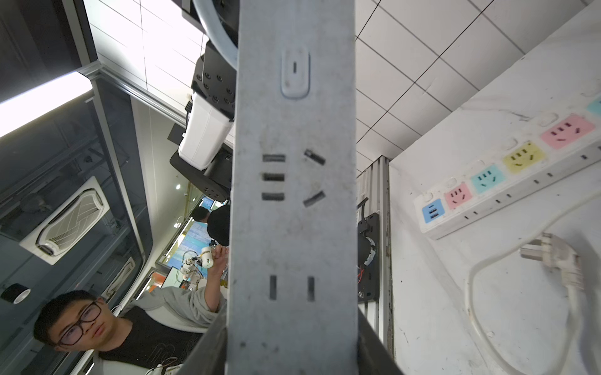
<question>The surface at [324, 82] — depth?
A. 77 mm
B. 119 mm</question>
<answer>A.</answer>
<question>Please tell me the depth of the surface at [285, 139] as seen from the camera.
A. 41 mm
B. 76 mm</question>
<answer>B.</answer>
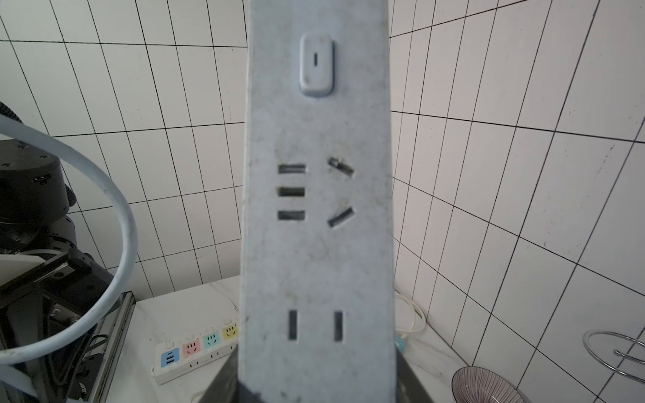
<question>The surface at [269, 160] — depth?
A. 154 mm
B. 108 mm
C. 220 mm
D. 76 mm</question>
<answer>D.</answer>
<question>Please tell me the depth of the surface at [297, 355] as seen from the camera.
A. 105 mm
B. 69 mm
C. 46 mm</question>
<answer>B.</answer>
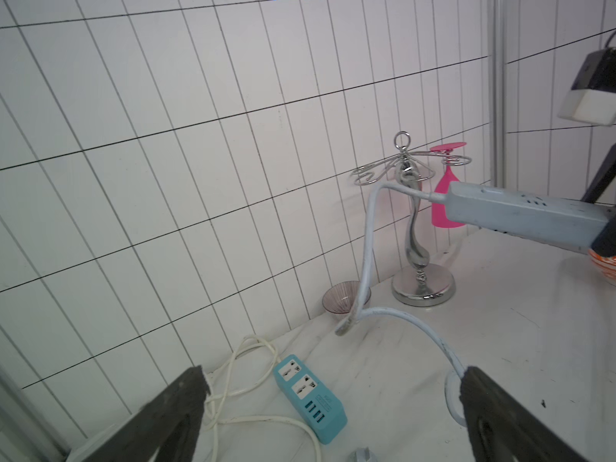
<question>The surface at [303, 156] — depth?
A. 818 mm
B. 377 mm
C. 1204 mm
D. 556 mm</question>
<answer>D.</answer>
<question>Please tell me the depth of the surface at [283, 425] as seen from the camera.
A. 404 mm
B. 221 mm</question>
<answer>A.</answer>
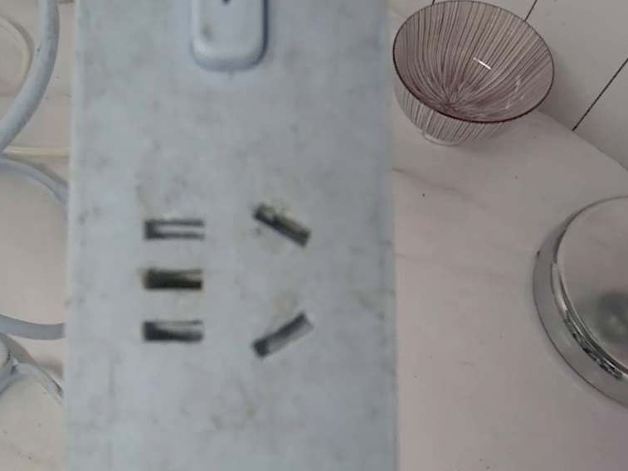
<question>The surface at [81, 198] — depth?
A. 122 mm
B. 75 mm
C. 46 mm
D. 199 mm</question>
<answer>B.</answer>
<question>Please tell me the depth of the surface at [90, 86] as seen from the camera.
A. 79 mm
B. 122 mm
C. 50 mm
D. 32 mm</question>
<answer>A.</answer>
